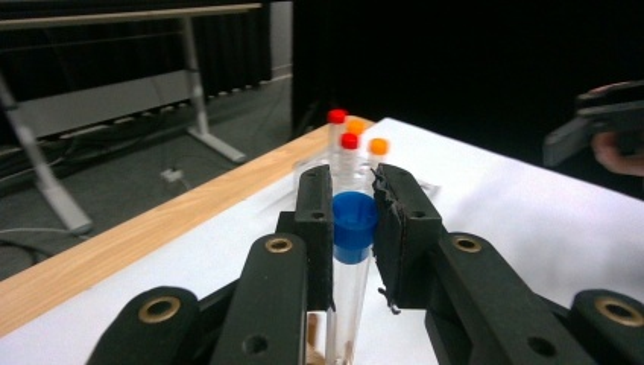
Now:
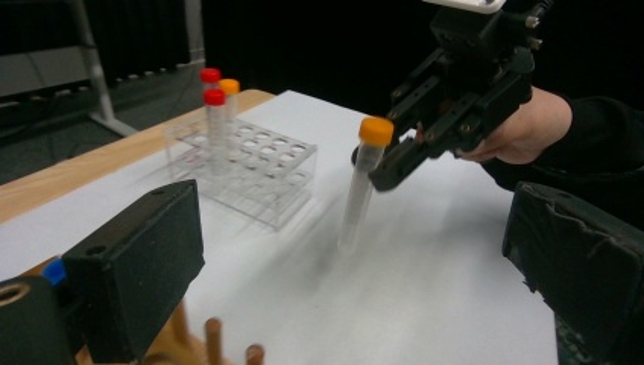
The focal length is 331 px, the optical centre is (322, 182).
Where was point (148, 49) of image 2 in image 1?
[237, 69]
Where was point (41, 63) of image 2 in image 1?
[156, 86]
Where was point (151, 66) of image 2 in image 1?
[238, 83]
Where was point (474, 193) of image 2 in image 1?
[606, 240]
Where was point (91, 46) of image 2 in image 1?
[195, 70]
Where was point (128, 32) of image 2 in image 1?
[221, 54]
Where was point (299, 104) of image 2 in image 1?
[403, 133]
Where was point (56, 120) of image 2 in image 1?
[161, 134]
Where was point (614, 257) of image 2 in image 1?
on the gripper
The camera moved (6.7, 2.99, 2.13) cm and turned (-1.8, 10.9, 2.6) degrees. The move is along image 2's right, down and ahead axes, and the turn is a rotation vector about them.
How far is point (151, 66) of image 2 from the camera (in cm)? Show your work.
Match in image 1: (238, 83)
Lens distortion: small
With the camera's turn undone = (238, 83) rotated by (1.8, -10.9, -2.6) degrees = (160, 70)
Shift in x = 160 - 151 = 9 px, too small to triangulate
Depth by eye ≈ 232.0 cm
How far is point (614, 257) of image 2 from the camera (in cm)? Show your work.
Match in image 1: it moves with the camera, so can't triangulate
Depth by eye ≈ 6.1 cm
